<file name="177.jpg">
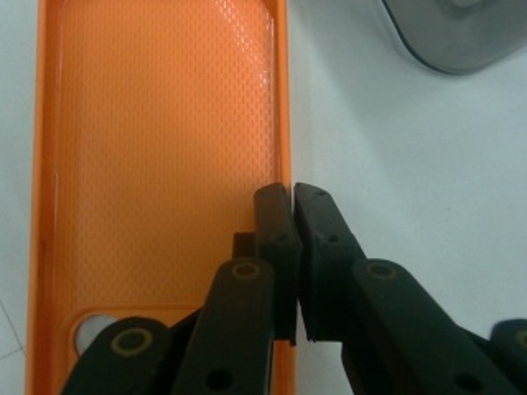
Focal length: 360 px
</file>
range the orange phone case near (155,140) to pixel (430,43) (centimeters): 9.1
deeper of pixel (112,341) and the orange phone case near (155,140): orange phone case near (155,140)
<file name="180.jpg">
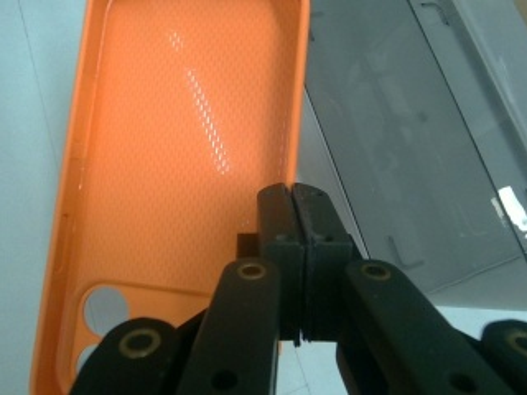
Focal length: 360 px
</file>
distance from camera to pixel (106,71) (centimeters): 10.9
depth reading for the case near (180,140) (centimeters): 10.3
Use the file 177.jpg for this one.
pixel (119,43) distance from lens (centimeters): 10.0
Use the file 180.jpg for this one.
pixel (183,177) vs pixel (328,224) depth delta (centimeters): 2.2
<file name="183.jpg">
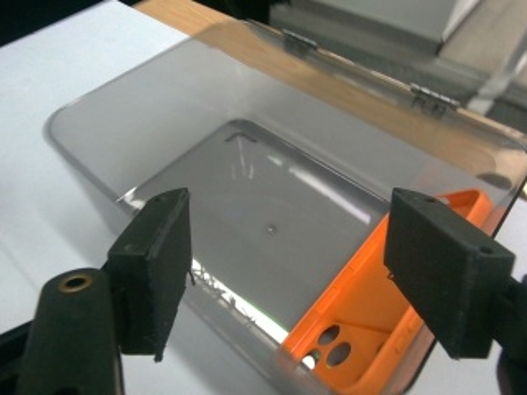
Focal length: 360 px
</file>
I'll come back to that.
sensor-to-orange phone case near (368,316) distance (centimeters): 21.1
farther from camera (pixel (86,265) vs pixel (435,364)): pixel (86,265)
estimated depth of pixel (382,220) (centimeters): 27.3
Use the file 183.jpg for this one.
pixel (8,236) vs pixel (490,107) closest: pixel (8,236)
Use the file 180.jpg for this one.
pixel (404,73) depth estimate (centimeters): 15.4
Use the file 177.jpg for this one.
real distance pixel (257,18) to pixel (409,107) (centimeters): 5.8
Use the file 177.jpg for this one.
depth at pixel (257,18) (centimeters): 10.3
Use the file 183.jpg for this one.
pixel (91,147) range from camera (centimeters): 24.1
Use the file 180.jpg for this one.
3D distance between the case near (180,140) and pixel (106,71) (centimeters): 3.4
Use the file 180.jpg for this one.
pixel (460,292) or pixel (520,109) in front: pixel (460,292)
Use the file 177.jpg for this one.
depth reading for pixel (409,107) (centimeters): 12.1
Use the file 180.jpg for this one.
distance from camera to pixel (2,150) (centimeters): 18.1
